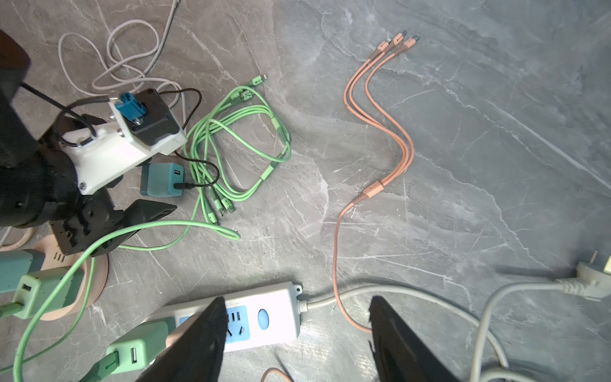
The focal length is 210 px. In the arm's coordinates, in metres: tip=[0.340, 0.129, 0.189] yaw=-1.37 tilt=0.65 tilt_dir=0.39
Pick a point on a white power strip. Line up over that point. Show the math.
White power strip: pixel (262, 309)
Going straight down, the gripper lands at: (316, 252)
Error right in the picture ~ -0.060 m
Error up in the picture ~ -0.054 m
Picture right, in the arm's axes = (cos(yaw), sin(yaw)) = (cos(-1.37), sin(-1.37)) = (0.199, -0.980)
Picture up, in the arm's axes = (-sin(yaw), cos(yaw)) = (0.980, 0.199)
Move = error right * picture right + error up * picture up = -0.060 * (0.199, -0.980) + (-0.054) * (0.980, 0.199) = (-0.065, 0.048) m
New position = tip + move = (0.340, 0.129) + (-0.065, 0.048) = (0.275, 0.177) m
Distance to move = sqrt((-0.065)**2 + 0.048**2) = 0.081 m
Lined up to begin with (within 0.02 m)? 0.081 >= 0.02, so no
